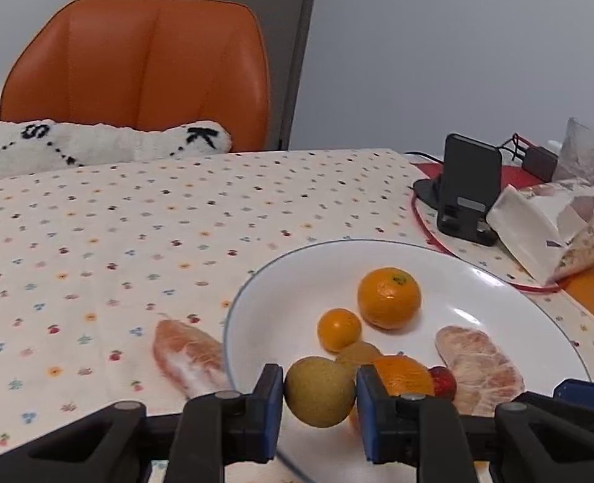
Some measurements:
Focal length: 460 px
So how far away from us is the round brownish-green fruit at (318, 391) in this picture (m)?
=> 0.132 m
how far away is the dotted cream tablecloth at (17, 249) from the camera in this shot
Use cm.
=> 30.7 cm
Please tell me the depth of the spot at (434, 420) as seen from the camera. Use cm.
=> 8.8 cm
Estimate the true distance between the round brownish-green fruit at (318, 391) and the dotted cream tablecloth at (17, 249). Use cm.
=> 28.5 cm
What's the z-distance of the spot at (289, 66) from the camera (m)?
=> 1.762 m
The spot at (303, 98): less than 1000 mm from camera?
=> no
